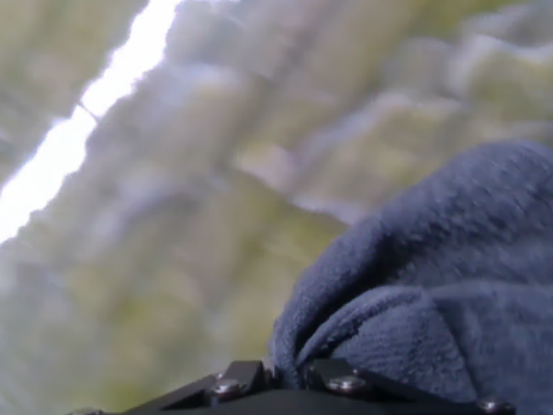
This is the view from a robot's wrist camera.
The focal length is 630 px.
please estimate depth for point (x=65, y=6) approx. 13.5 in
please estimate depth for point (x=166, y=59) approx. 13.1 in
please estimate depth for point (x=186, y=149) approx. 13.0 in
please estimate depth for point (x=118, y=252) approx. 13.5 in
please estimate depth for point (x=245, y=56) approx. 12.7 in
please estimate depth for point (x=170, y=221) approx. 13.2 in
